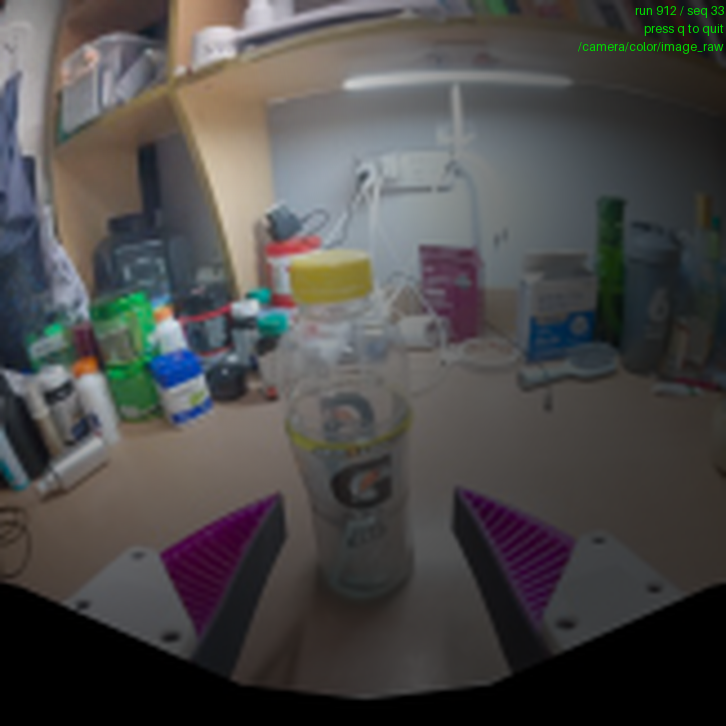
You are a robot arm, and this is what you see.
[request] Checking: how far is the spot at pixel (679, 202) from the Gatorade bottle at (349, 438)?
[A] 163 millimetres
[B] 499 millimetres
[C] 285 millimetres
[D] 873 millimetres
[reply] [D] 873 millimetres
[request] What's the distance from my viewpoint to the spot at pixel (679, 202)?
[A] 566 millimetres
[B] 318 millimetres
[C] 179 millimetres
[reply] [A] 566 millimetres
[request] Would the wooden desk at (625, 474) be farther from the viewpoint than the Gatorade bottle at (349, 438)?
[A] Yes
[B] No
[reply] [A] Yes
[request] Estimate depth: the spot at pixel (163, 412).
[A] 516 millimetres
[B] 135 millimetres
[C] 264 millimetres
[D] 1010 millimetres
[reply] [A] 516 millimetres
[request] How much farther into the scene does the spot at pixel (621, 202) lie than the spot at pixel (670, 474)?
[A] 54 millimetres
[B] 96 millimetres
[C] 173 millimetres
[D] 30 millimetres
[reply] [C] 173 millimetres
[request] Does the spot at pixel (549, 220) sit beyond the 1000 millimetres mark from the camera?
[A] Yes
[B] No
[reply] [B] No
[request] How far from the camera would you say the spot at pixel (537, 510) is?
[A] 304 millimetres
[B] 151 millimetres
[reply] [A] 304 millimetres
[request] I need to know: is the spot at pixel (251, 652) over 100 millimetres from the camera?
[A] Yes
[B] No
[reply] [A] Yes
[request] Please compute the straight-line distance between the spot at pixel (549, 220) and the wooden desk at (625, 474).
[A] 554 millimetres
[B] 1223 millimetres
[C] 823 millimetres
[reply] [A] 554 millimetres
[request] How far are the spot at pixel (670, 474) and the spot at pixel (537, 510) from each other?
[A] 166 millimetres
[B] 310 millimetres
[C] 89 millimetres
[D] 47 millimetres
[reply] [A] 166 millimetres
